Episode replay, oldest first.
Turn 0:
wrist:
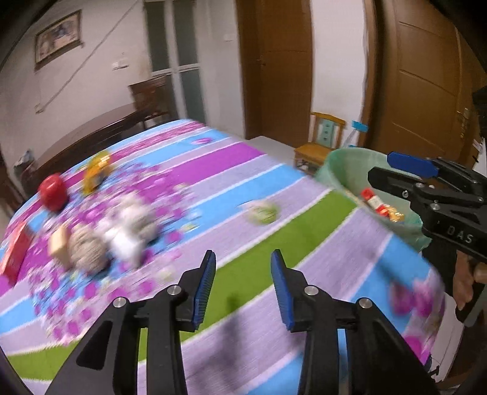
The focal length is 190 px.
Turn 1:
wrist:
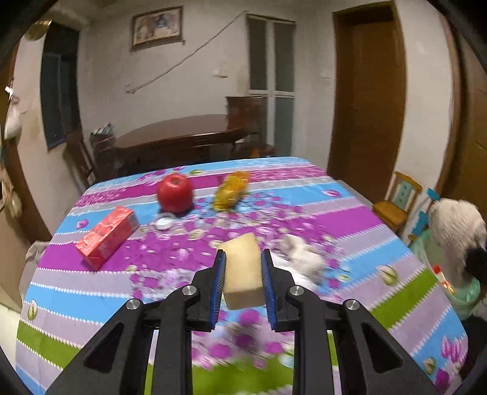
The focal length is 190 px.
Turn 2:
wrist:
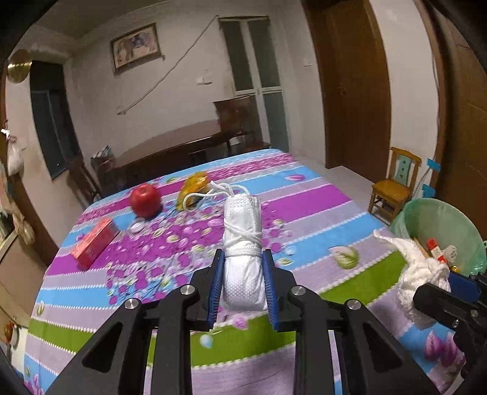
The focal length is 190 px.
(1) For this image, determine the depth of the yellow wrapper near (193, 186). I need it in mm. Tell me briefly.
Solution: 388 mm, roughly.
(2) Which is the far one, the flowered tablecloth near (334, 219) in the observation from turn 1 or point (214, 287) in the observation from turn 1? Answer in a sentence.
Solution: I'd go with the flowered tablecloth near (334, 219) in the observation from turn 1.
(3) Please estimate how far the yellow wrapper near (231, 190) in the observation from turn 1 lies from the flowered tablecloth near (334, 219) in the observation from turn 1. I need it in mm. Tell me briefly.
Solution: I get 210 mm.
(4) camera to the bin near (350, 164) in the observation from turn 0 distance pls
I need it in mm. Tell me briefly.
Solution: About 352 mm from the camera.
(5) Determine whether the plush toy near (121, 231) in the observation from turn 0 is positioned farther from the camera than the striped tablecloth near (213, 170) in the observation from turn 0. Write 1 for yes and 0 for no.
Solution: 0
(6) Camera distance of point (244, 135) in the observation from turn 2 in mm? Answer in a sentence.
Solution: The camera is 2072 mm from point (244, 135) in the observation from turn 2.
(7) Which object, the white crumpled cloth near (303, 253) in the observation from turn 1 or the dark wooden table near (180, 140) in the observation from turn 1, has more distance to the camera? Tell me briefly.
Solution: The dark wooden table is the farther one.
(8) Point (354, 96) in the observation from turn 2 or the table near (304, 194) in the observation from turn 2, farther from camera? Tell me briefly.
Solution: Point (354, 96) in the observation from turn 2 is further away.
